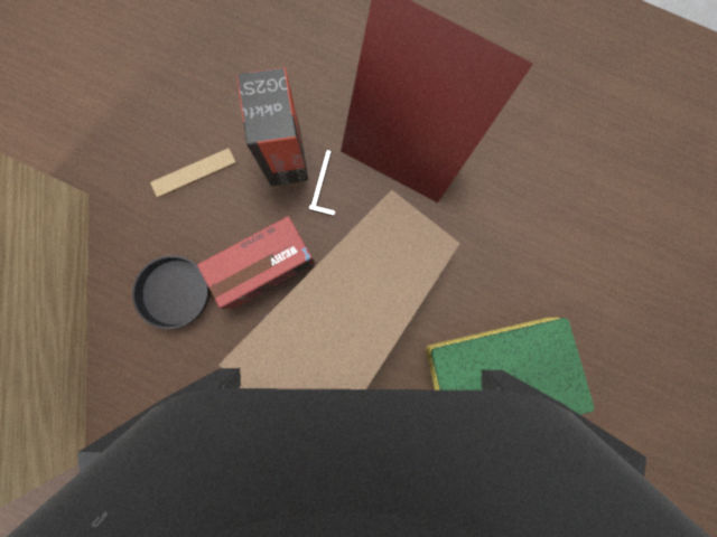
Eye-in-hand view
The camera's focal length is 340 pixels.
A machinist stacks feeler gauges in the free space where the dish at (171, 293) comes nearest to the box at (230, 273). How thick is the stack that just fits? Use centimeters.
0.5 cm.
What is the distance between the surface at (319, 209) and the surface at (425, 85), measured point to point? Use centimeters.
12.5 cm.
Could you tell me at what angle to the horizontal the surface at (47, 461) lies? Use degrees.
90°.
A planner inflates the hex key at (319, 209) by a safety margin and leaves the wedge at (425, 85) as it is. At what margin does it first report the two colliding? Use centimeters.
0.8 cm.
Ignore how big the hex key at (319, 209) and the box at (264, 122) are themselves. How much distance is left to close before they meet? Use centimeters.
0.8 cm.
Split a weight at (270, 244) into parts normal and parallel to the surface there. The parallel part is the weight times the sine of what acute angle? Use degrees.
0°.
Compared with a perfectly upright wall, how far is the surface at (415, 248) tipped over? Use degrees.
63°.
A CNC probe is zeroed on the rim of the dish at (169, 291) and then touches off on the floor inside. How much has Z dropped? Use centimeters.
1.0 cm.
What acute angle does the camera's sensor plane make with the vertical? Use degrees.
82°.
